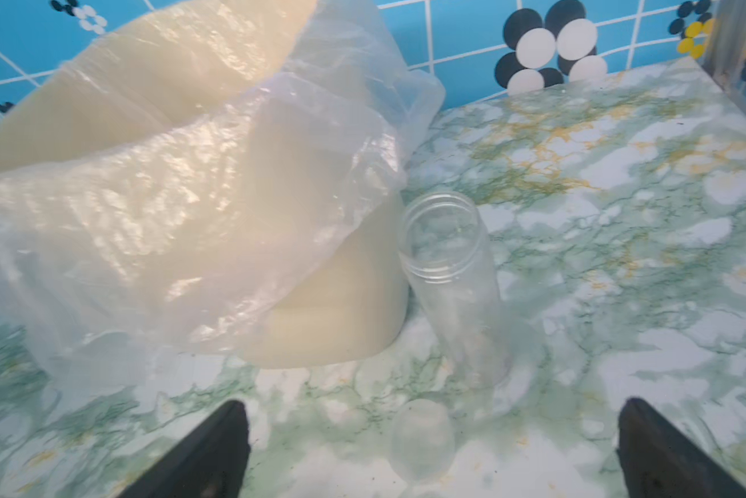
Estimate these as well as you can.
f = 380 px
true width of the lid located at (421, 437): 53 mm
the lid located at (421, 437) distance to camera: 307 mm
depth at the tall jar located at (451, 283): 214 mm
